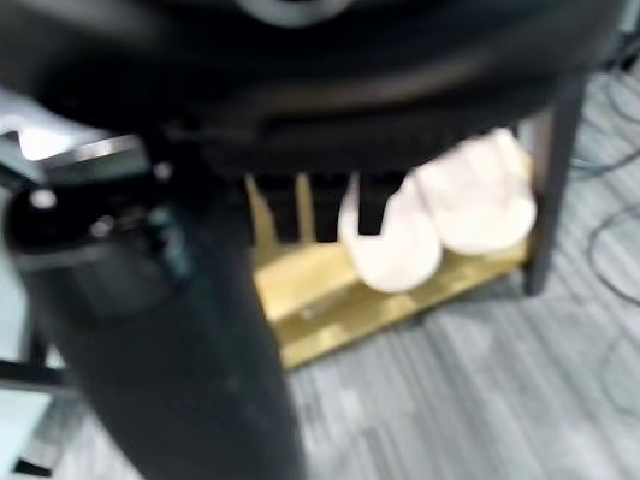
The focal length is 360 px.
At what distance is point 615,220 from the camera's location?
54.6 centimetres

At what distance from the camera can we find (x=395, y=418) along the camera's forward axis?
578 mm

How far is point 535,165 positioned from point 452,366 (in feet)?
1.217

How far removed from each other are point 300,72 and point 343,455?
66.1 cm

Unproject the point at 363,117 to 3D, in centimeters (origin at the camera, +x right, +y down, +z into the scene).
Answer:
(0.6, -1.7, 5.1)

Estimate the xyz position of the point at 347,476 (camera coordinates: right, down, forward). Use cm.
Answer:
(4.2, 37.7, 57.4)

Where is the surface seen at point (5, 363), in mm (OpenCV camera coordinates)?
(-305, 120, 351)

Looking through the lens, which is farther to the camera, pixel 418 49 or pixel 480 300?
pixel 480 300

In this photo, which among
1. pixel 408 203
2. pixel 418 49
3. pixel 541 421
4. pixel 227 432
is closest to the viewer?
pixel 418 49

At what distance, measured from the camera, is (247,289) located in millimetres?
65

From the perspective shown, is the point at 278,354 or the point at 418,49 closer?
the point at 418,49

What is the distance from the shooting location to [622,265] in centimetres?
52.1

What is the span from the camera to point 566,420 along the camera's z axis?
1.585 ft

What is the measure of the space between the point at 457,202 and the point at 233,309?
0.351 m

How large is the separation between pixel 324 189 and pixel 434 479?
22.89 inches

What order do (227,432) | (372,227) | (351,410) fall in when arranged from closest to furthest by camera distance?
(227,432) < (372,227) < (351,410)

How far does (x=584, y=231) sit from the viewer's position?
0.560m

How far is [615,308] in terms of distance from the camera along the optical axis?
0.505 metres

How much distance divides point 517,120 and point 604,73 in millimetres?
801

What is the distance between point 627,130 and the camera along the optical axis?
58.7 centimetres

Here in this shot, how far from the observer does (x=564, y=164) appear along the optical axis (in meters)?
0.313

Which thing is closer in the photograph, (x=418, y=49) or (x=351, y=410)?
(x=418, y=49)
